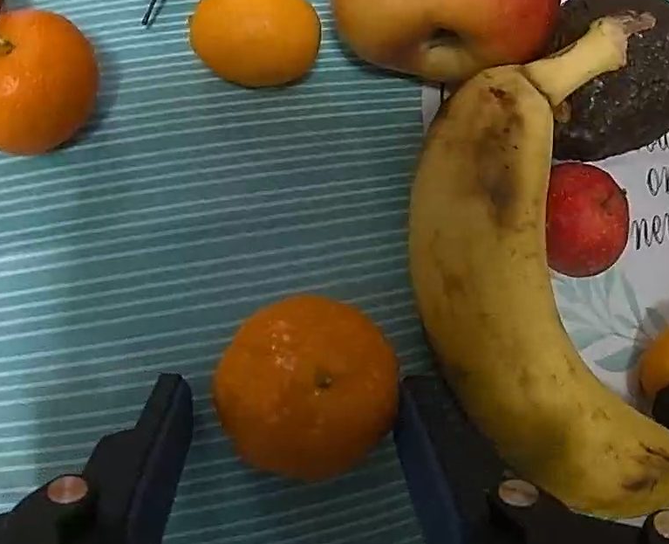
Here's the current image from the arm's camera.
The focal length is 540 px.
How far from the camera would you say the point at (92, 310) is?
Around 12.6cm.
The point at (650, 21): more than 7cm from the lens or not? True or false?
True.
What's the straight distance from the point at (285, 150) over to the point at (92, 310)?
Around 6.9cm.
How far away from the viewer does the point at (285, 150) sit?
Around 15.0cm.
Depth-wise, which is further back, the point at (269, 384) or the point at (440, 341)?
The point at (440, 341).
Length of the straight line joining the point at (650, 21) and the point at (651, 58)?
Around 1.2cm.
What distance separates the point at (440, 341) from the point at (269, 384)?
Around 4.6cm.
